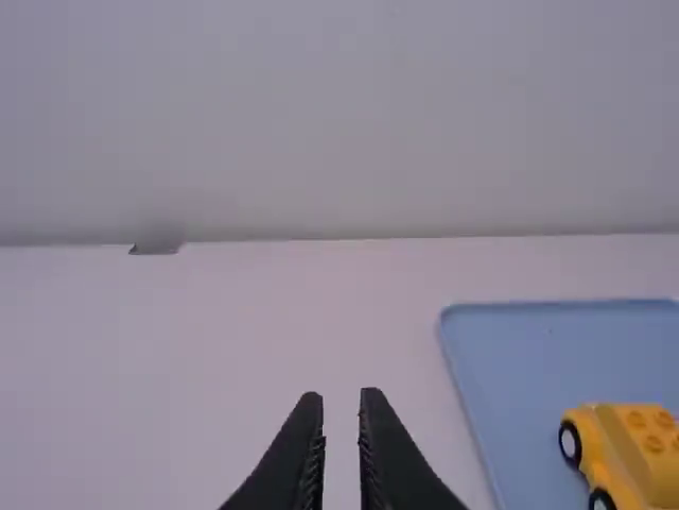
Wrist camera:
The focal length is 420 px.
**Question:** How far would my fingertips travel in a straight line to get to the yellow car @ (623, 445) in cm? Just the number.
**Answer:** 23.4

